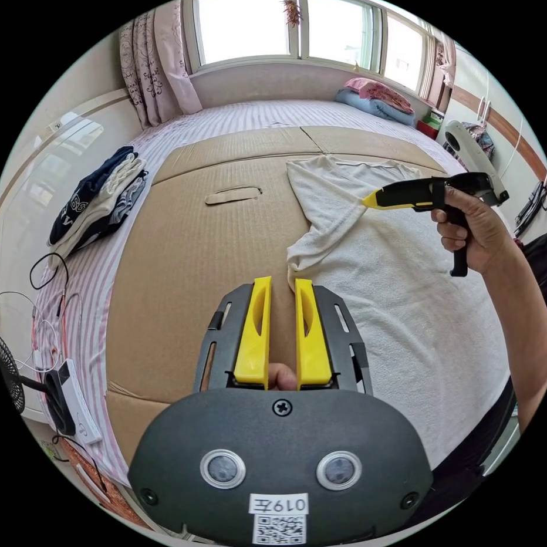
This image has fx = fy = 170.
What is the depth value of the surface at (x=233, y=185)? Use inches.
Looks like 16.7 inches.

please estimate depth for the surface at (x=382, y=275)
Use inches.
Estimated at 10.9 inches.

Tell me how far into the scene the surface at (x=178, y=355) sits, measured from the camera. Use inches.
9.0 inches or so.

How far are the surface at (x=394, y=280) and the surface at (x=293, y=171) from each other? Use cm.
It's about 37.9 centimeters.

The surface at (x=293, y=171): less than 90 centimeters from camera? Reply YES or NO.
YES.

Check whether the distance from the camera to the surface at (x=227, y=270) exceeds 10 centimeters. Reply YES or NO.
YES.

